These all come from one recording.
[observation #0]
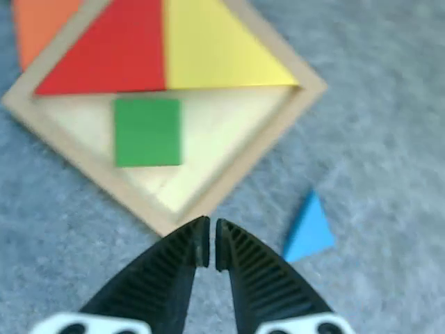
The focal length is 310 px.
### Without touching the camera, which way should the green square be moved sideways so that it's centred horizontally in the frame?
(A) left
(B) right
B

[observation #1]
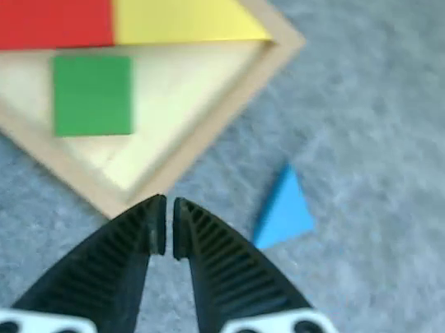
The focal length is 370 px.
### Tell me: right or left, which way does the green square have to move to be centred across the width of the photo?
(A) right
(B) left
A

